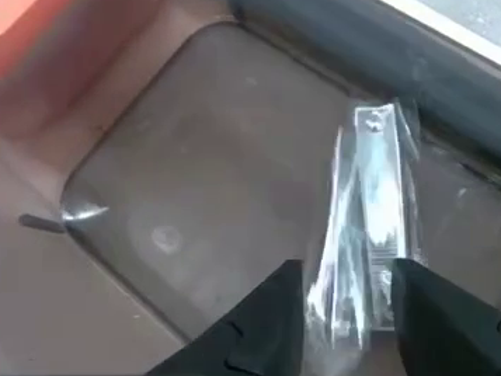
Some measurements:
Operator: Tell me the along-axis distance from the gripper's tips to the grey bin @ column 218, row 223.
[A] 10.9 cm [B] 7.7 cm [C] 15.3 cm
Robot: B
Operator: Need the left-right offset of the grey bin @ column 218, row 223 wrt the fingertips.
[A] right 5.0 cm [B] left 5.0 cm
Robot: B
